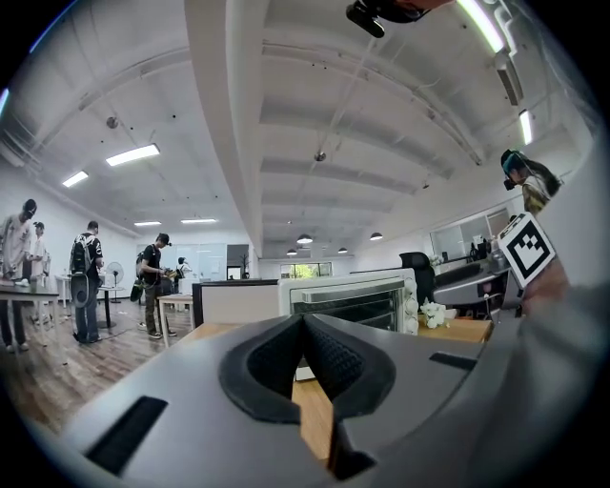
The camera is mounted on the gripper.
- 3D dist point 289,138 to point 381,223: 5.11 metres.
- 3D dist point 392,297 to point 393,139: 3.45 metres.
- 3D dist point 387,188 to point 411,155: 1.35 metres.
